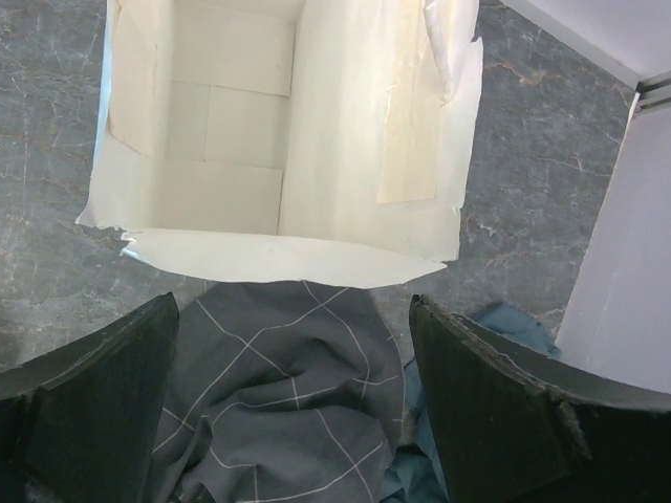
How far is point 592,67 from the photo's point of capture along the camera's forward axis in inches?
21.00

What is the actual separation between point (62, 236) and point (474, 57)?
33.5 centimetres

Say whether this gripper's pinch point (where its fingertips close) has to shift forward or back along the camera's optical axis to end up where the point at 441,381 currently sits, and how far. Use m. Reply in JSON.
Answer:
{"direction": "back", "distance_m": 0.030}

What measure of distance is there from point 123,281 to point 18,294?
0.081 m

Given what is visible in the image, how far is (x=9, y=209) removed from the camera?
0.339 m

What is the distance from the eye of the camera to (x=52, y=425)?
6.9cm

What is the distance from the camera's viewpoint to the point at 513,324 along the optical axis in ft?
1.582

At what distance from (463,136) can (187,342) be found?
29.4 centimetres

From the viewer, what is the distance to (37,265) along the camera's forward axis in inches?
13.65

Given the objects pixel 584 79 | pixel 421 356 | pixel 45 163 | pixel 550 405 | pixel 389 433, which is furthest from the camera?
pixel 584 79

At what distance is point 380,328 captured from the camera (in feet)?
1.422

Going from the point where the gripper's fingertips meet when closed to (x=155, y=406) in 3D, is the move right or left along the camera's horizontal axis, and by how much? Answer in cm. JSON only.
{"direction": "left", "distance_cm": 3.5}

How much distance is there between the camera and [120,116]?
0.446 ft

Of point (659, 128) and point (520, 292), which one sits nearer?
point (520, 292)

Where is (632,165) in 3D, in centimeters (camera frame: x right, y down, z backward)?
(35.0, -10.2, -56.4)

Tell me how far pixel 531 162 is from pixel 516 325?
0.175 metres

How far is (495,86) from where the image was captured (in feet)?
1.606

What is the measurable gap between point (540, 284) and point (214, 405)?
0.366 metres

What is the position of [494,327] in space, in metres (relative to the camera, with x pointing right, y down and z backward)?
(0.160, 0.077, -0.472)

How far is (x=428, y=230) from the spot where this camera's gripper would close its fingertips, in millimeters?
62

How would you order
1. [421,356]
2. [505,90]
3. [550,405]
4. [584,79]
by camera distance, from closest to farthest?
[550,405]
[421,356]
[505,90]
[584,79]

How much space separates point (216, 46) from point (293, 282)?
219 mm

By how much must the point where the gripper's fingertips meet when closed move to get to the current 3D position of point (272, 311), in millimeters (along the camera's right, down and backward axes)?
(-41, 35, -238)

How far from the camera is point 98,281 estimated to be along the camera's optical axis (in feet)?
1.189

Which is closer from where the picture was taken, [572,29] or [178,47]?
[178,47]

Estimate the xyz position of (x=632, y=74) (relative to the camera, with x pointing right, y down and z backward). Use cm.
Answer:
(35.0, -20.9, -56.4)

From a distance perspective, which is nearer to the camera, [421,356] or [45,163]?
[421,356]
